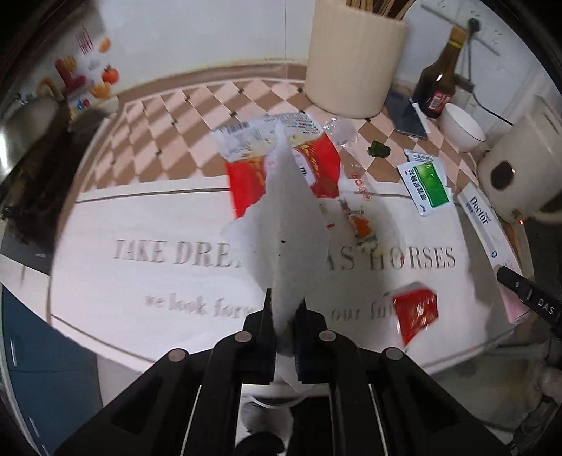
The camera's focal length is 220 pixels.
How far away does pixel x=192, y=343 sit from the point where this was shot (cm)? 19.6 cm
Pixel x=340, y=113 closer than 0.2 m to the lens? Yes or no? no
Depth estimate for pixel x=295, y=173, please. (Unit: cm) 12.3 cm
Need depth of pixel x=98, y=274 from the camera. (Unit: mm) 224 mm
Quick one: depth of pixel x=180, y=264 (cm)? 22.8 cm
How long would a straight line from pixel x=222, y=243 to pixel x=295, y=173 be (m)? 0.136 m
